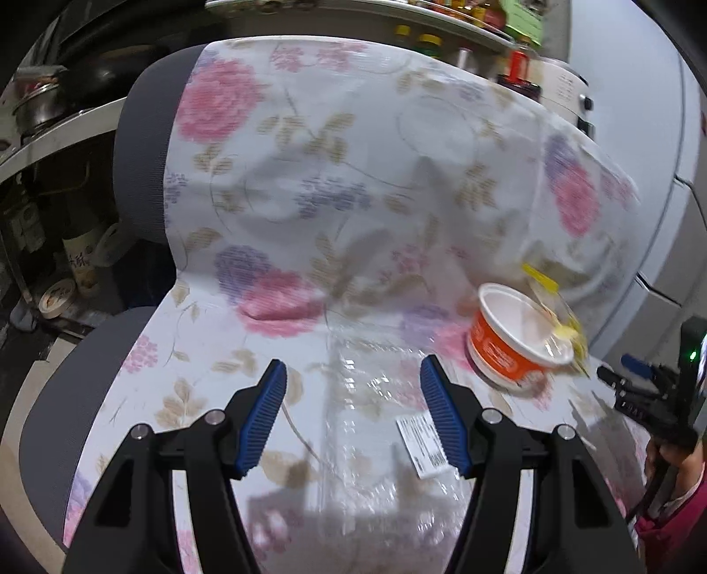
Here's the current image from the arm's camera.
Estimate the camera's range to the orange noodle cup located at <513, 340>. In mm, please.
229 mm
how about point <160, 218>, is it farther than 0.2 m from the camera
yep
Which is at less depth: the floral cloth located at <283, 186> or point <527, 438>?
point <527, 438>
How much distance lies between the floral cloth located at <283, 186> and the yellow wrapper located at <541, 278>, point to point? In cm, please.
31.6 cm
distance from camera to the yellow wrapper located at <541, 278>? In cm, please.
27.6 cm
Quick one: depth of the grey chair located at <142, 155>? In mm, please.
218 mm
